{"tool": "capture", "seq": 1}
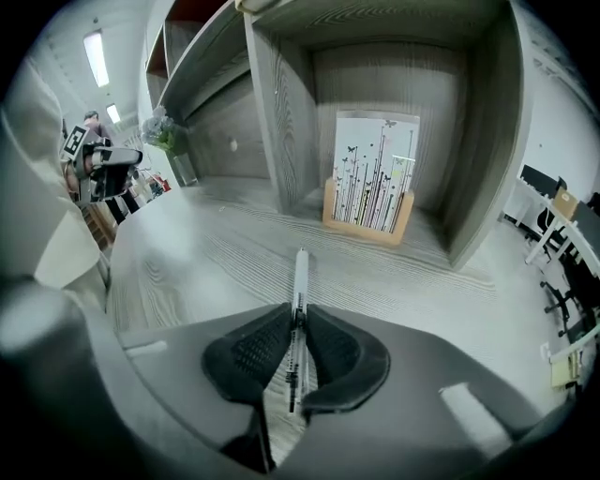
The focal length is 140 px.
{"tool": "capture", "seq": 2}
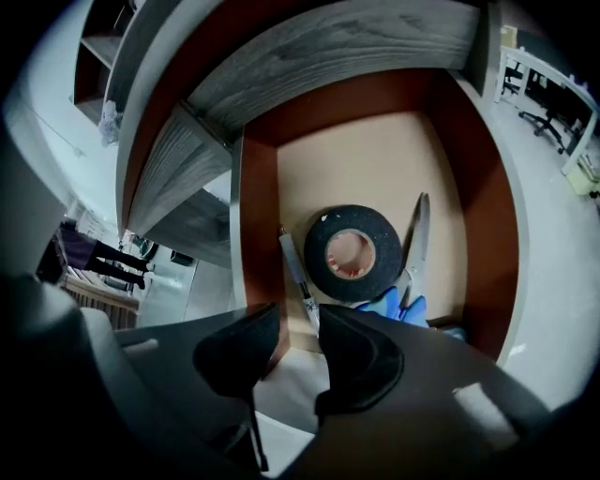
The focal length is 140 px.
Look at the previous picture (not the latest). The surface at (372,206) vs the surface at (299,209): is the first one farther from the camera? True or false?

false

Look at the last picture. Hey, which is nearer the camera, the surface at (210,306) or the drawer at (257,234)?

the drawer at (257,234)

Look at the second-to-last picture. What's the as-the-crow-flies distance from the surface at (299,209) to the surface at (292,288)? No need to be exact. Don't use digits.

one hundred forty-three millimetres

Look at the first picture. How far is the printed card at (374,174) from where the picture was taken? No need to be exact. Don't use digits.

one hundred forty-three millimetres

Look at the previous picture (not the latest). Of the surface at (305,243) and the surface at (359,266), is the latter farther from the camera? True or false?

false

